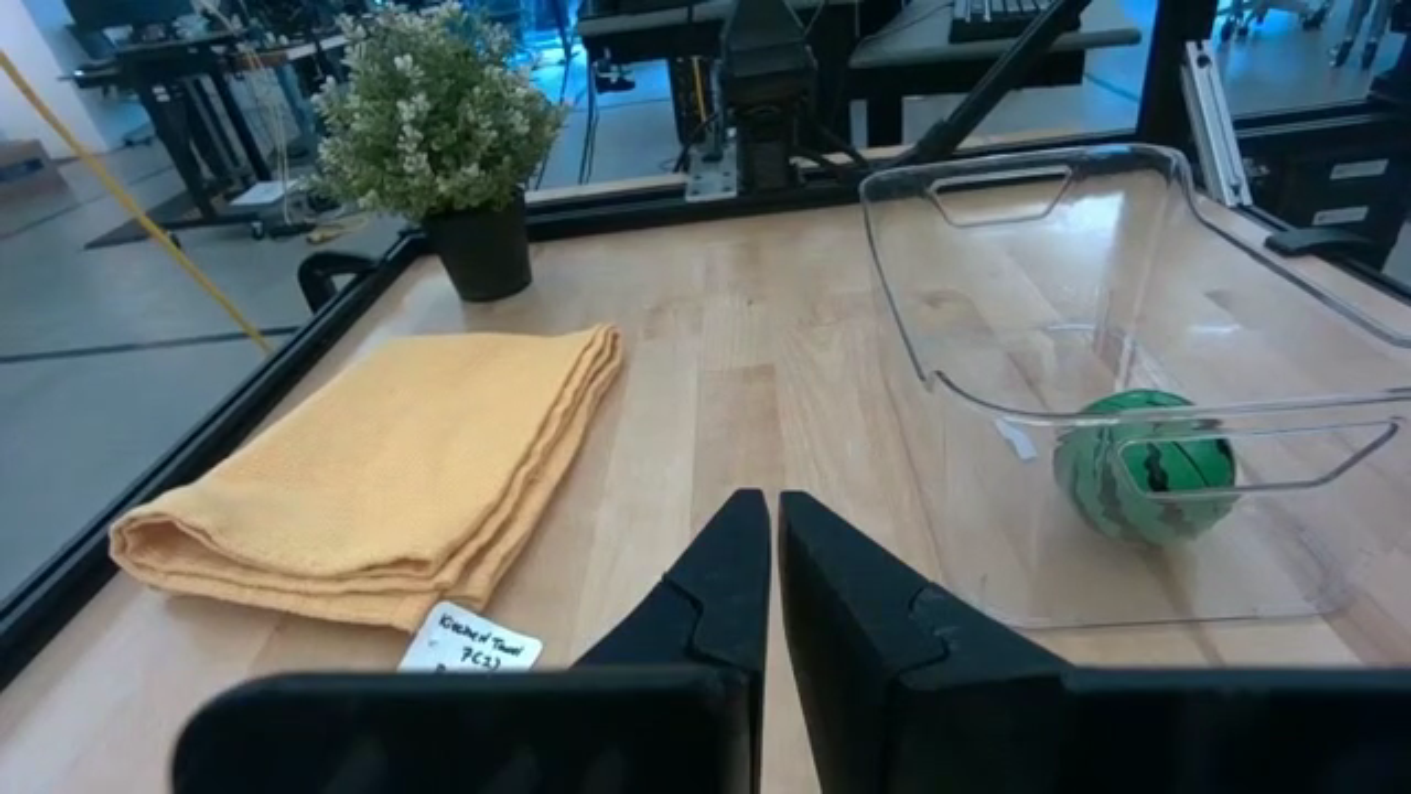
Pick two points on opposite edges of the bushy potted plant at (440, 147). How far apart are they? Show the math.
True size ~ 14.2 cm
Opposite edges: (326, 124), (534, 166)
Size in pixels = sqrt((534 - 326)**2 + (166 - 124)**2) = 212 px
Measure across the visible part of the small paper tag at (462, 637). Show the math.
True size ~ 4.5 cm
Opposite edges: (415, 637), (528, 637)
Size in pixels = 528 - 415 = 113 px
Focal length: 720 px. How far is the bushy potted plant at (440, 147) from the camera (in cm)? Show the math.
Distance from the camera = focal length * true size / size in pixels = 720 * 14.2 / 212 = 48.2 cm
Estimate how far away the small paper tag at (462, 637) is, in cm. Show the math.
Distance from the camera = focal length * true size / size in pixels = 720 * 4.5 / 113 = 28.7 cm
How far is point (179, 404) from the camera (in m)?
2.21
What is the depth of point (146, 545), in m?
0.33
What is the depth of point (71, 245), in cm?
389.5
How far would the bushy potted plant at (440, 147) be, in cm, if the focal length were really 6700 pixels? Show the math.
Distance from the camera = focal length * true size / size in pixels = 6700 * 14.2 / 212 = 448.8 cm
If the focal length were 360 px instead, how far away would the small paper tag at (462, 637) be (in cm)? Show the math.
Distance from the camera = focal length * true size / size in pixels = 360 * 4.5 / 113 = 14.3 cm
